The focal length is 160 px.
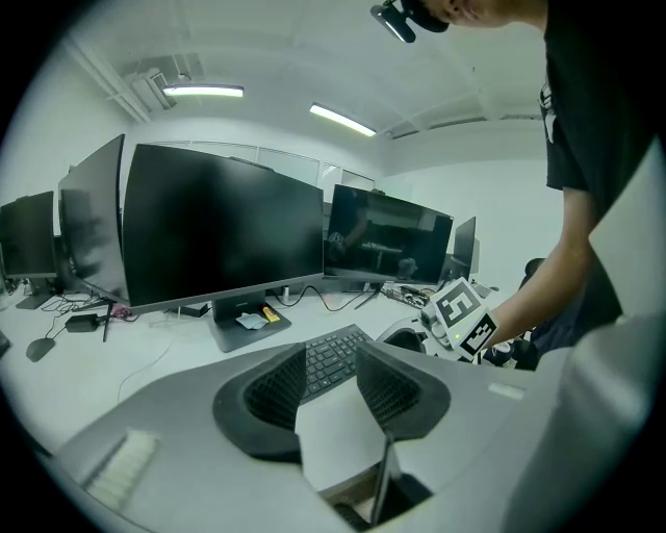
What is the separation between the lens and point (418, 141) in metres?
2.69

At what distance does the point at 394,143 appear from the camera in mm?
3231

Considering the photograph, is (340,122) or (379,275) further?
(340,122)

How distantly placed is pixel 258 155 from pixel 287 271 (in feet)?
9.53

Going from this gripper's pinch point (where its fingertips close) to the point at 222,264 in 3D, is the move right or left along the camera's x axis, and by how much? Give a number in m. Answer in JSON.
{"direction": "left", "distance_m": 0.253}

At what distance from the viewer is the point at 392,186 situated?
3305mm

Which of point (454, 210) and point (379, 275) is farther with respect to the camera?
point (454, 210)

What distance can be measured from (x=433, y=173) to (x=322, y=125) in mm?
2420

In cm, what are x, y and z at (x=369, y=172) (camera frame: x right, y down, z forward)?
(86.1, -218.4, 331.3)

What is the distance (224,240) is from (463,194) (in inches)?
127.47

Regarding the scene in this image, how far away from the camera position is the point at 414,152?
280.0 cm

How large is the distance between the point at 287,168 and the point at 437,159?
290.2 cm

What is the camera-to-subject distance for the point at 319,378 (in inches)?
10.71

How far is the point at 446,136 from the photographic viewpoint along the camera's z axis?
7.083ft

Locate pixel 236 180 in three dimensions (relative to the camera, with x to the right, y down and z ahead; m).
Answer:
(-0.224, -0.198, 0.306)

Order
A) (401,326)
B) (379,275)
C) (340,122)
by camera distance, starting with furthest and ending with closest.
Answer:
(340,122)
(379,275)
(401,326)

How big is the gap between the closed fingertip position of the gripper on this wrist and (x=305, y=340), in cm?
29.7

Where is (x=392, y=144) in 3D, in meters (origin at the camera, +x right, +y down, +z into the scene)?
(1.523, -3.099, 3.279)

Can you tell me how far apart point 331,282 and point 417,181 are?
3.27 meters

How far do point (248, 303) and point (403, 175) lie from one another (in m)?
3.86

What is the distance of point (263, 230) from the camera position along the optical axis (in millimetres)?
380

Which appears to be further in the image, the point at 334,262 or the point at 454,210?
the point at 454,210

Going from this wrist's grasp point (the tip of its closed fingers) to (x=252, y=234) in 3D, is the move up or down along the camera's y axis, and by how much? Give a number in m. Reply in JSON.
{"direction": "up", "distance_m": 0.129}

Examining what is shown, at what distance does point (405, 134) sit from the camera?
2.95 m

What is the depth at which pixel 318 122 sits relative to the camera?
2512mm

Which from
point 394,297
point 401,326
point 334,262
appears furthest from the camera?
point 394,297

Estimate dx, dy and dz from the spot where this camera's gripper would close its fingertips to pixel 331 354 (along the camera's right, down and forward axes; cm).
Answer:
(-1.2, 15.5, 22.7)
